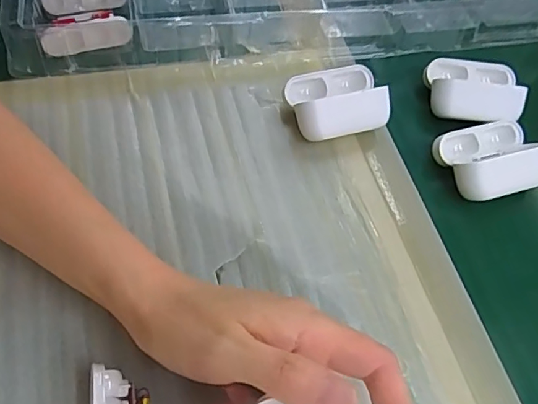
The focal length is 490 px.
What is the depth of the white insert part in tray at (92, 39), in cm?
35.4
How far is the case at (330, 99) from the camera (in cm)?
33.7
